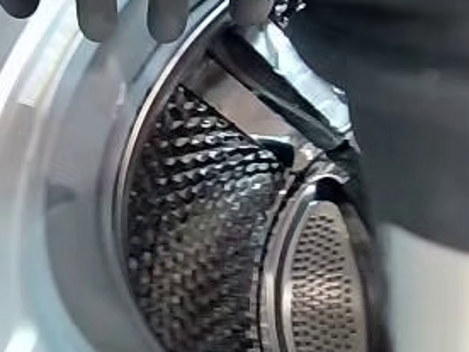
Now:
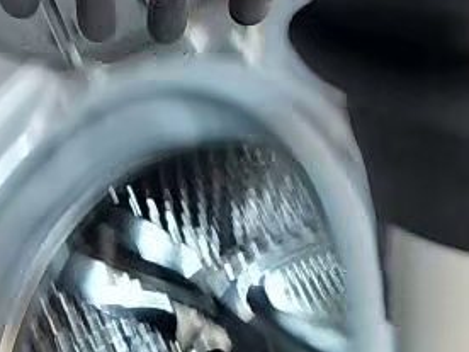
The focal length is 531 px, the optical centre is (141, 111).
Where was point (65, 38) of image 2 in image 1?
out of view
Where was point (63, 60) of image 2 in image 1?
out of view
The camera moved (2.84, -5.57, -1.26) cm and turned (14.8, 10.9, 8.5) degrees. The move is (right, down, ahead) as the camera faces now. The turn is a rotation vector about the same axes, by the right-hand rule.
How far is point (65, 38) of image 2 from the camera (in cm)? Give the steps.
Same point in image 1: out of view, so can't triangulate
Depth: about 40.6 cm
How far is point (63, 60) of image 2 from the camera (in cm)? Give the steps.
Same point in image 1: out of view, so can't triangulate
Depth: about 42.5 cm
